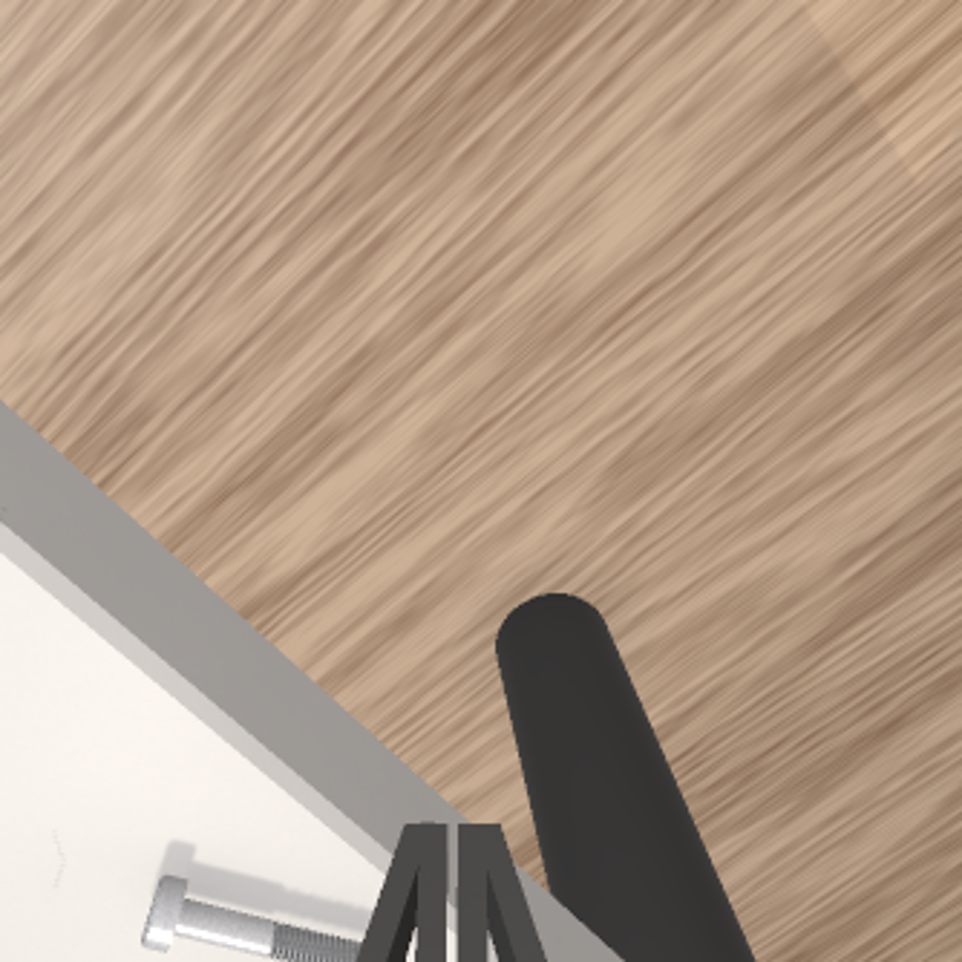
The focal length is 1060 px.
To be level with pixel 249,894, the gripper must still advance 0.5 inches.
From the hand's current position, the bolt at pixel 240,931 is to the left.
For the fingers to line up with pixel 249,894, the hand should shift 1.1 inches left.
